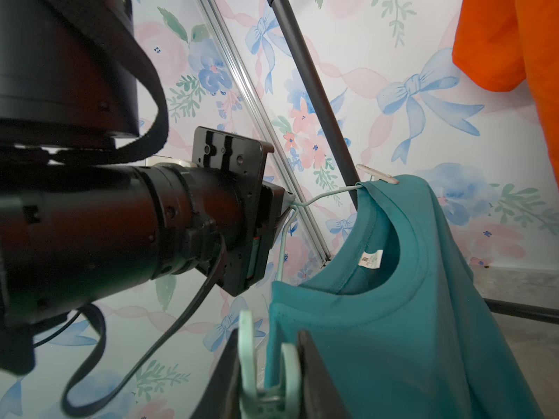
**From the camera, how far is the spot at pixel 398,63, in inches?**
17.8 in

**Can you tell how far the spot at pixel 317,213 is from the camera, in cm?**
78.6 cm

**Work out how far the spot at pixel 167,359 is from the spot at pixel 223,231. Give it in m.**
0.537 m

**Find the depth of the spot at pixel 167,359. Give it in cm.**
52.6 cm

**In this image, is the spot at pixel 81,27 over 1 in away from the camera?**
yes

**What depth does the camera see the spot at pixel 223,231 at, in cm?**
14.1 cm

